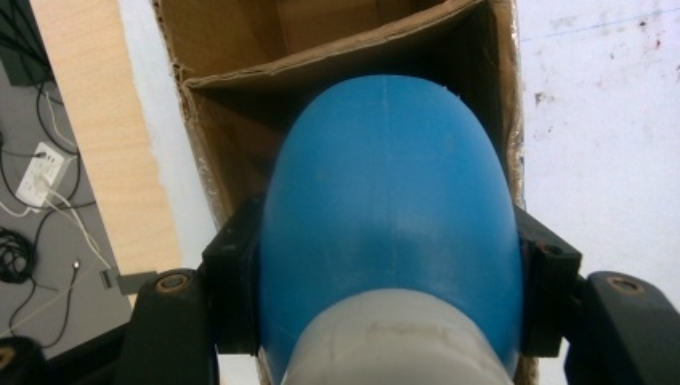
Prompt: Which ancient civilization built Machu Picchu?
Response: The Inca

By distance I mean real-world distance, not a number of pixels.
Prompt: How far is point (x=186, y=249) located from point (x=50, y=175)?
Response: 105.9 cm.

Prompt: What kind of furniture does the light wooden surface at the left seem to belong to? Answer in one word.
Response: Table

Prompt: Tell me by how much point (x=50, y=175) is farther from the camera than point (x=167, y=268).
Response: 72.0 cm.

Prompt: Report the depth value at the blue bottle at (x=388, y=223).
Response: 6.8 cm.

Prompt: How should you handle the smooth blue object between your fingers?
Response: Keep a firm, even grip on both sides so its smooth, rounded surface doesn't slip.

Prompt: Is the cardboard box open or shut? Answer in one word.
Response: Open

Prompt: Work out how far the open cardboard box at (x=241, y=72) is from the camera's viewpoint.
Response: 10.5 cm.

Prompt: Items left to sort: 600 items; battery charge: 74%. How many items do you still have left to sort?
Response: You have 600 items left to sort.

